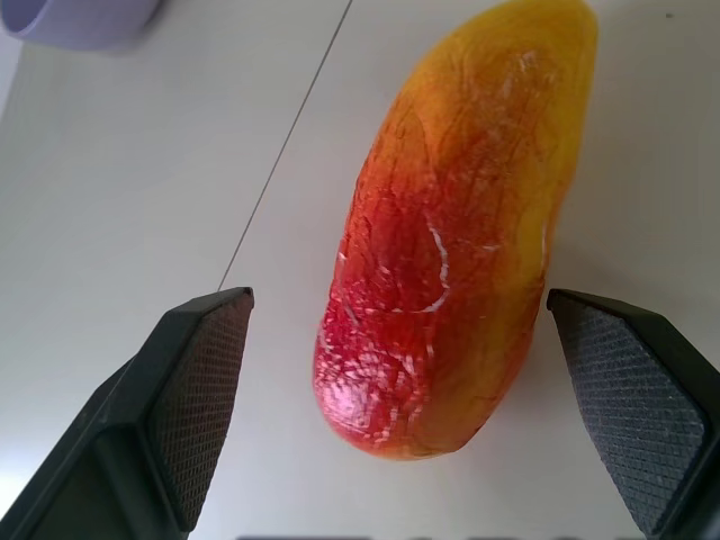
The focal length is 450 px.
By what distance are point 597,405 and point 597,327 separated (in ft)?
0.048

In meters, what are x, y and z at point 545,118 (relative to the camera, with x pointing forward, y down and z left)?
(0.084, -0.029, -0.035)

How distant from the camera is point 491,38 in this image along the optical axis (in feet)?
0.288

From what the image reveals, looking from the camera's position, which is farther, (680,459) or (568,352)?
(568,352)

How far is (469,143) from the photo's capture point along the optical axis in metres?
0.084

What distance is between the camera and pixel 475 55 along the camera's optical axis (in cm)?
8.8

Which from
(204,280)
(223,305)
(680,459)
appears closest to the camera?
(680,459)

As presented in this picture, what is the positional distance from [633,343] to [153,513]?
0.078 m

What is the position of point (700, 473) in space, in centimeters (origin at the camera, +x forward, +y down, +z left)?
(6.0, 2.8, -4.6)

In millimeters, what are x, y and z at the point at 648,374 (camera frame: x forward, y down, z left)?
(68, 16, -44)

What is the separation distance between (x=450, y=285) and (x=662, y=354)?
0.035 metres

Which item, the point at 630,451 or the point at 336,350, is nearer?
the point at 630,451

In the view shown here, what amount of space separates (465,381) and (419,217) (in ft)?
0.112

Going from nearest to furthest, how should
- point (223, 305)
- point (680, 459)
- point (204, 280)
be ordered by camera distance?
point (680, 459), point (223, 305), point (204, 280)

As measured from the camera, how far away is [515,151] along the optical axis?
84mm

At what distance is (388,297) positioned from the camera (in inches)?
3.53

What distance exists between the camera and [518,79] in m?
0.084

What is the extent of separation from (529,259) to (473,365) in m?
0.024

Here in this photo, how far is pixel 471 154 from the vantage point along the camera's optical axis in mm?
84

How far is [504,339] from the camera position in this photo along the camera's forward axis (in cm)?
8.9

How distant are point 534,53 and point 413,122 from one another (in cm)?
2.6

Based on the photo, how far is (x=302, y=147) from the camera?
195 mm

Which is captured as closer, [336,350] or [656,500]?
[656,500]
